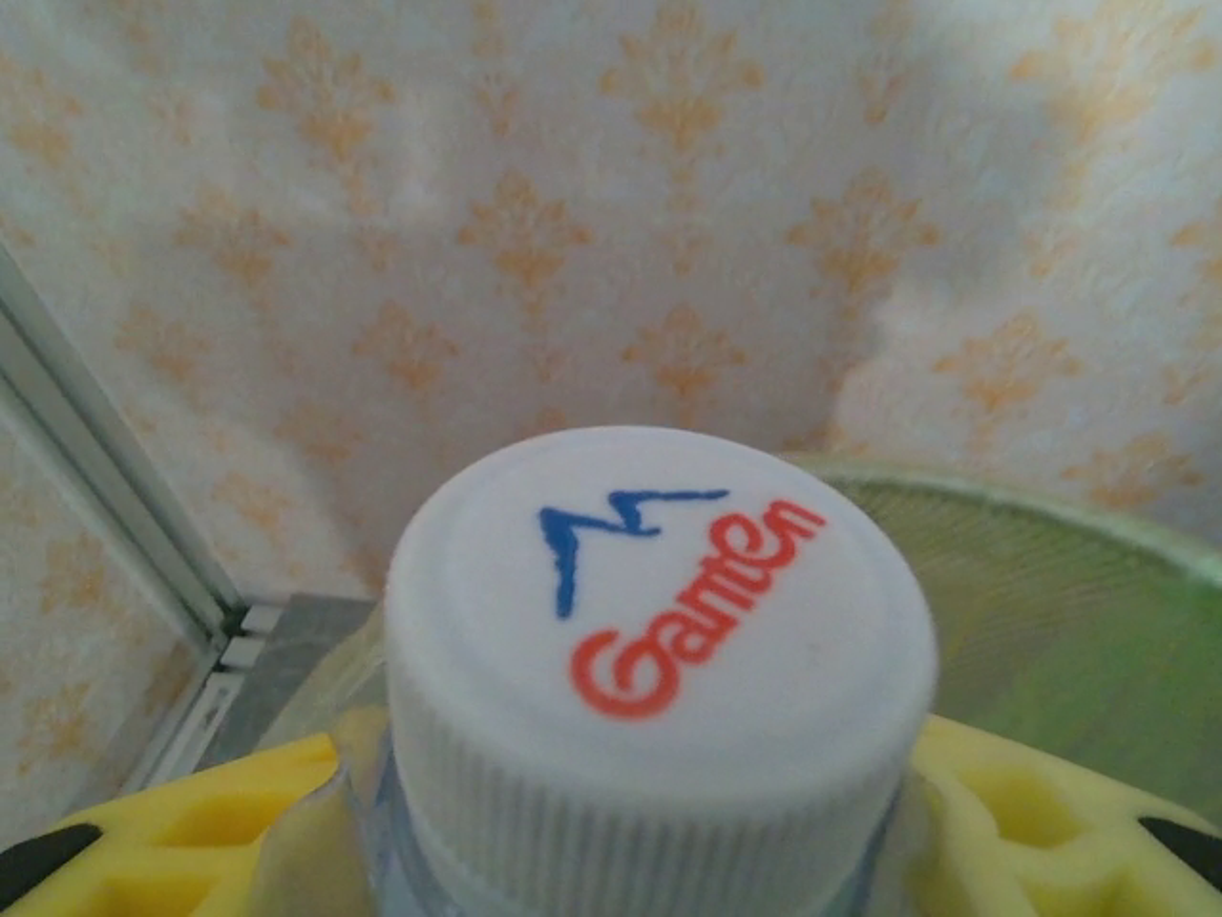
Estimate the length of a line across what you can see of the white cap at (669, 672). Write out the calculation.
Real span ≈ 4.6 cm
Edges: (388, 672), (934, 672)
Apparent span = 934 - 388 = 546 px
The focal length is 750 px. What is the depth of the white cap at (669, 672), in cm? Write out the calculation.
Depth = focal length * real span / apparent span = 750 * 4.6 / 546 = 6.3 cm
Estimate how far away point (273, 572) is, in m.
0.545
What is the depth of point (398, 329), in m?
0.373
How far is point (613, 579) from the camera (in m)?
0.067
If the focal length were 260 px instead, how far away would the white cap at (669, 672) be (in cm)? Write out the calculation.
Depth = focal length * real span / apparent span = 260 * 4.6 / 546 = 2.2 cm
